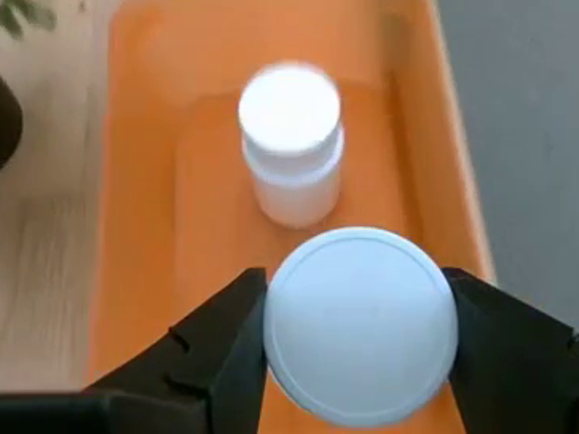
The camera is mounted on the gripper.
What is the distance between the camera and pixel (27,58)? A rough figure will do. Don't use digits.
Twenty-eight centimetres

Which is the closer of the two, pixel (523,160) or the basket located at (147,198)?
The basket located at (147,198)

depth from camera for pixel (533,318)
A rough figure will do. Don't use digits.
Eight centimetres

